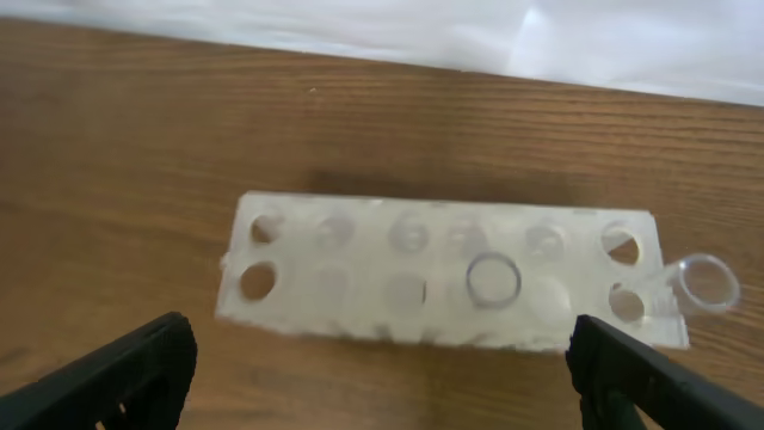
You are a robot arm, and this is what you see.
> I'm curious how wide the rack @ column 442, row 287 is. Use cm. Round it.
6
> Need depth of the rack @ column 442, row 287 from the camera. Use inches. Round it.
6
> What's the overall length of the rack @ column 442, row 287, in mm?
173
